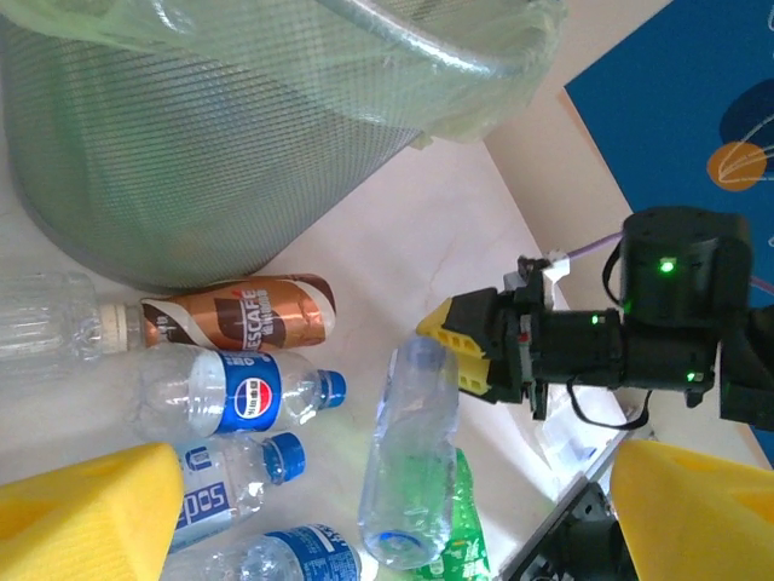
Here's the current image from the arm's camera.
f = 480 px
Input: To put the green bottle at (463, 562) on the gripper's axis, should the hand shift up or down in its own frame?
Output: You'd move down.
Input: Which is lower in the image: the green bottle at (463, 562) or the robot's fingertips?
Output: In the image, the green bottle at (463, 562) appears lower than the robot's fingertips.
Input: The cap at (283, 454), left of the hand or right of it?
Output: Left, as far as I can tell.
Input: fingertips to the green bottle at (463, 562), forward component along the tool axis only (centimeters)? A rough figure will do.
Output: Approx. 16 cm.
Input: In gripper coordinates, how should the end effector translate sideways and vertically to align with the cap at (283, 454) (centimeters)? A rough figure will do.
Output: It's 7 cm to the left and 17 cm down.
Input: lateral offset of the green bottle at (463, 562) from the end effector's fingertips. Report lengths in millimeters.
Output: 54 mm to the right or so.
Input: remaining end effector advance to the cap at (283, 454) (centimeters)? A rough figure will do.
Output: Roughly 17 cm.
